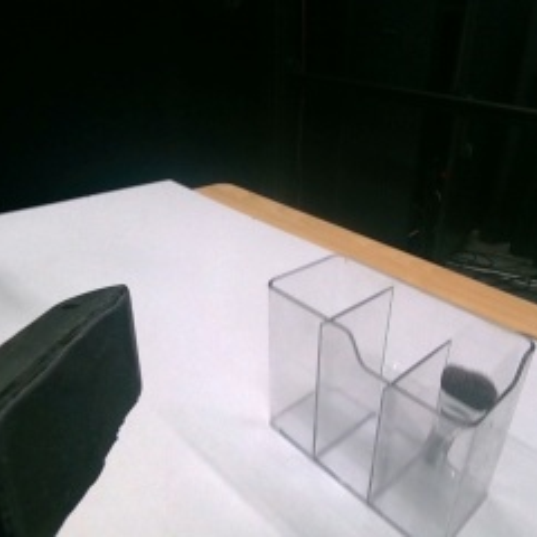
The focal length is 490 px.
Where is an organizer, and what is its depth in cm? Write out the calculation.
Position in the image: (390, 363)
Edge pixels: (338, 479), (420, 293)
Span in the image = √((420 - 338)² + (479 - 293)²) = 203 px
Physical span ≈ 11.3 cm
Depth = focal length × physical span / span in the image = 490 × 11.3 / 203 = 27.3 cm
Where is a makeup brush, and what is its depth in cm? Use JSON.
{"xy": [475, 385], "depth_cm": 25.3}
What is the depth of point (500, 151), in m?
2.012
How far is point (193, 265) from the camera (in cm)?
49.8
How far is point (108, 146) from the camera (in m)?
1.225
